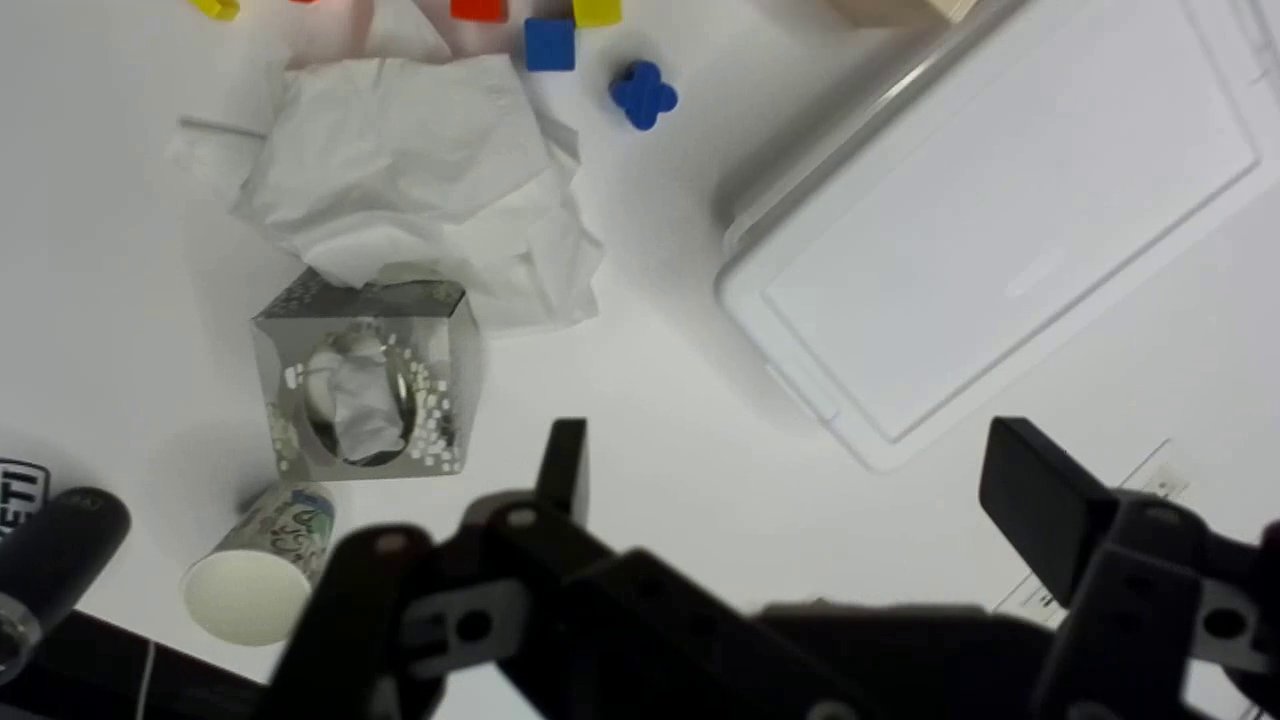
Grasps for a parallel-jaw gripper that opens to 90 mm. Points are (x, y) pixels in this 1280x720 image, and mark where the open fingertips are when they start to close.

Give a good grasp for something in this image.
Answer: [[608, 119], [672, 65]]

